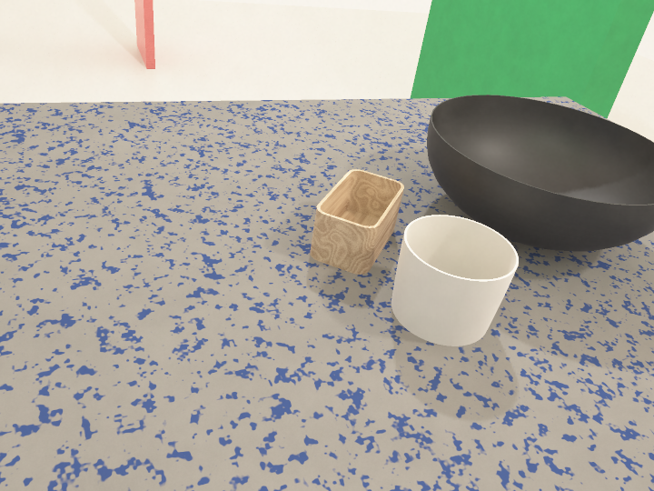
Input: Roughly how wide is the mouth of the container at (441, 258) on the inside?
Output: 0.07m
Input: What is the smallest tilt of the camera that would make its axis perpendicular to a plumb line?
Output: 34 deg
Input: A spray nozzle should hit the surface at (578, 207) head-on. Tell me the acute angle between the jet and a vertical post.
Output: 89 deg
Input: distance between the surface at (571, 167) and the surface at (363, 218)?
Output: 0.24m
